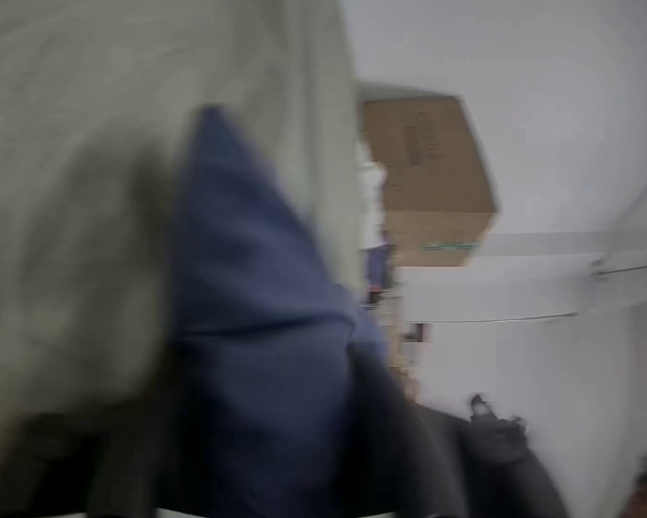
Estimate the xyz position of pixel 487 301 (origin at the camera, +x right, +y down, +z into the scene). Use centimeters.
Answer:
(198.6, 56.8, 296.5)

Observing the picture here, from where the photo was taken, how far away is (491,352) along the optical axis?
9.223ft

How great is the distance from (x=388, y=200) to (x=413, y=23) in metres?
0.70

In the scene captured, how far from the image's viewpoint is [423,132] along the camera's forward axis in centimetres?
97.5

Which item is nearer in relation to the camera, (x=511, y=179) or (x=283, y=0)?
(x=283, y=0)

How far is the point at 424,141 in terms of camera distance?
95.8cm

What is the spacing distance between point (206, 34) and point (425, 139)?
1.04 m

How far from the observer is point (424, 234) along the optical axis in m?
1.00

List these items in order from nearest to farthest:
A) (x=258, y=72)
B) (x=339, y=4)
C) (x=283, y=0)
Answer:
1. (x=258, y=72)
2. (x=283, y=0)
3. (x=339, y=4)

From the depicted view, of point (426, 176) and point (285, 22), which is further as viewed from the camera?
point (426, 176)

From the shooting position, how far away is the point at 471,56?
2.689 feet

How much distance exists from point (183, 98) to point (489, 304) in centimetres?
359.1

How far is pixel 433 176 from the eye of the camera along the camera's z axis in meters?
0.89

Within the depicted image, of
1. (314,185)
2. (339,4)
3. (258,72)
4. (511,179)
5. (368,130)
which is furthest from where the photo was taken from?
(511,179)

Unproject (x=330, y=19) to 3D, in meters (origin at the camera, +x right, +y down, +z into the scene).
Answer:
(0.040, -0.547, 0.471)

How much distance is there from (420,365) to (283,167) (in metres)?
3.25

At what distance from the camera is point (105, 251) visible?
67 mm

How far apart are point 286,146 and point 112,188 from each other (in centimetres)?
17.3

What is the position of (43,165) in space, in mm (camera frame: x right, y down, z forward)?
(-72, -21, 42)

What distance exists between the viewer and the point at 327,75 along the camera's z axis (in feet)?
1.29

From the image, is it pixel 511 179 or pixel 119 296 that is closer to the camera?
pixel 119 296

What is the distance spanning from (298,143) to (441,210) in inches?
28.60

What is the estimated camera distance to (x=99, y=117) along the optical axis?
56mm
